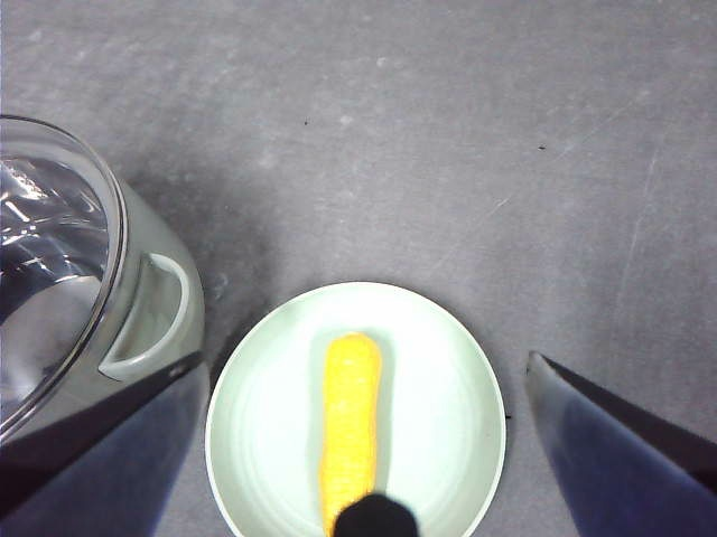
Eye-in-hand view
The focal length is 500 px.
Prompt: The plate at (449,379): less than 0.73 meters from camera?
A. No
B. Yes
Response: B

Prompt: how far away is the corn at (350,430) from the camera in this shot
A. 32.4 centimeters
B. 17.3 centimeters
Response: A

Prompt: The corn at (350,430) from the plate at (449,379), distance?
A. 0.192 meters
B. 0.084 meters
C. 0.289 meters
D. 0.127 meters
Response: B

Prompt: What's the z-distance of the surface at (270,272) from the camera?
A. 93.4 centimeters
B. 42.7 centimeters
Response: B

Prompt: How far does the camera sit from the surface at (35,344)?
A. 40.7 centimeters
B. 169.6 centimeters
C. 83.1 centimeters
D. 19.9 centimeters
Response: A

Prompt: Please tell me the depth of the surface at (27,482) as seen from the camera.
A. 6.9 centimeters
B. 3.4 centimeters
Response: A

